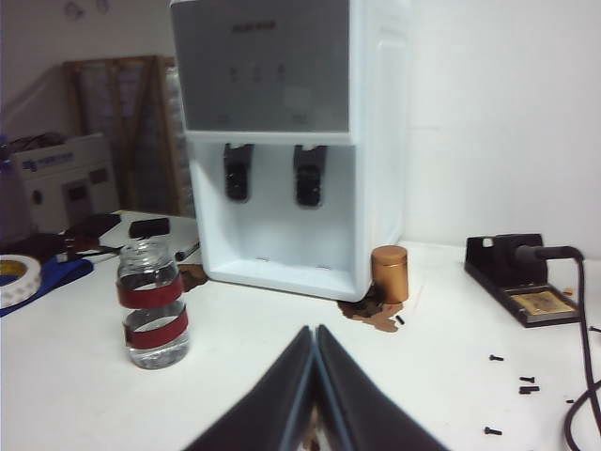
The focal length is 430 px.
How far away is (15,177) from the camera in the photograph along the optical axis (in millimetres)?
1680

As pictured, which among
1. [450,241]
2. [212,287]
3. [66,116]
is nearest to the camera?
[212,287]

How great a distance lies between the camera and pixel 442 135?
2.307ft

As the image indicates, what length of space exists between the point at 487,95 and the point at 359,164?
0.295m

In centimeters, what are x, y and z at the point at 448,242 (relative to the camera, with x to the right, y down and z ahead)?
(25.2, 3.3, 75.8)

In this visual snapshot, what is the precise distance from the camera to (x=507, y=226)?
713 millimetres

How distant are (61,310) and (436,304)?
0.505 m

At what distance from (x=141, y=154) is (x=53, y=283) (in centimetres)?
175.7

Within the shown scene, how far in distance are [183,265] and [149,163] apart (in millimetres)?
1721

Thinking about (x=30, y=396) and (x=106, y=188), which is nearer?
(x=30, y=396)

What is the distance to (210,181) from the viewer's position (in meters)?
0.608

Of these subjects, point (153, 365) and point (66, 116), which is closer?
point (153, 365)

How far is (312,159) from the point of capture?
1.737 ft

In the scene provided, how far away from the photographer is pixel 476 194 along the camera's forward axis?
71.4cm

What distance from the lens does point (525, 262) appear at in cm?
55.3

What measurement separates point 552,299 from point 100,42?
2511mm

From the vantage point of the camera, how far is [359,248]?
54.5 centimetres

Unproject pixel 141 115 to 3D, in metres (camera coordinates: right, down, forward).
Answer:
(-0.836, -0.555, 2.180)

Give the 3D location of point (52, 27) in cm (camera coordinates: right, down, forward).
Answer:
(-128.1, -99.2, 215.8)

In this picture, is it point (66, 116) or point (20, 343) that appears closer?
point (20, 343)

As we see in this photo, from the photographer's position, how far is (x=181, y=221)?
0.924 m

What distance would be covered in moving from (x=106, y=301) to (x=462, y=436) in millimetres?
483

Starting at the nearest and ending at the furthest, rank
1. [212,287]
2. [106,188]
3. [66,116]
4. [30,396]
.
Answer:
[30,396], [212,287], [106,188], [66,116]
